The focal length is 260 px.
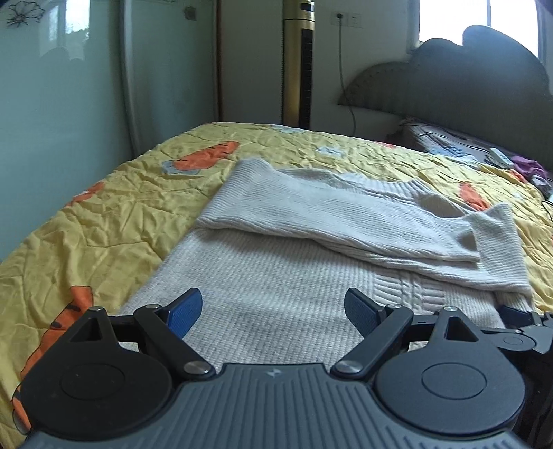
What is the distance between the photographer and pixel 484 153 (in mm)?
896

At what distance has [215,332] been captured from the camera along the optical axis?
0.198 m

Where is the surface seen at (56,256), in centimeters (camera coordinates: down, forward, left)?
(3.7, 25.6, 29.3)

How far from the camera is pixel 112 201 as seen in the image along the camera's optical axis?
0.365 meters

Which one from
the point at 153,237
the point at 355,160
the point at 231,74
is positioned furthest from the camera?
the point at 231,74

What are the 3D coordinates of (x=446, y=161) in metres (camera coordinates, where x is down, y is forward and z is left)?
(-0.208, 0.646, -0.535)

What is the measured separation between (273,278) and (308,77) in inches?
38.30

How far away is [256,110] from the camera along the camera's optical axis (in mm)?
1510

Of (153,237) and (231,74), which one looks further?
(231,74)

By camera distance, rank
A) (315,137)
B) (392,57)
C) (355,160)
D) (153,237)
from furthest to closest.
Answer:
(392,57) → (315,137) → (355,160) → (153,237)

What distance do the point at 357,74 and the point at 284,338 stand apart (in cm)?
149.4

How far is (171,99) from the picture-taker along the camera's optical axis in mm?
1042

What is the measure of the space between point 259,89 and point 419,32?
1.068 meters

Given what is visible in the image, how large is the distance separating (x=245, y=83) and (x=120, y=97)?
0.879m

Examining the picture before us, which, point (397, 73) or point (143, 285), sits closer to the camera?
point (143, 285)

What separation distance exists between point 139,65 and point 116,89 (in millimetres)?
142

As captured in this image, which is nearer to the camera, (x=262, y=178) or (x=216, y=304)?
(x=216, y=304)

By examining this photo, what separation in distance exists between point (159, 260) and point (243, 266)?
0.099m

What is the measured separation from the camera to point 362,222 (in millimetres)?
311

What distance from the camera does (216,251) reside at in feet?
0.912

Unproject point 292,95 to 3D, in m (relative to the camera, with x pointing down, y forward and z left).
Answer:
(-0.553, 0.968, -0.082)

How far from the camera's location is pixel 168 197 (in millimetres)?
389

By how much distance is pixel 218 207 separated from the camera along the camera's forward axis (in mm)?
323
